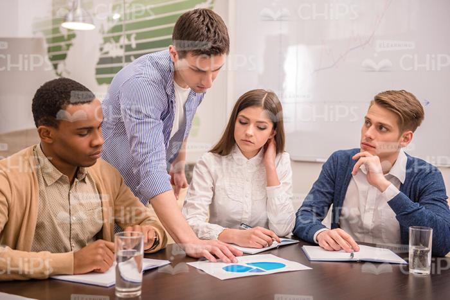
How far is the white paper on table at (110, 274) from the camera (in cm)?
103.9
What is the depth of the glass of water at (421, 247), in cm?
122.5
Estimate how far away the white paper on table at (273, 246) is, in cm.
141.4
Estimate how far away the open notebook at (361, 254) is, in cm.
134.9
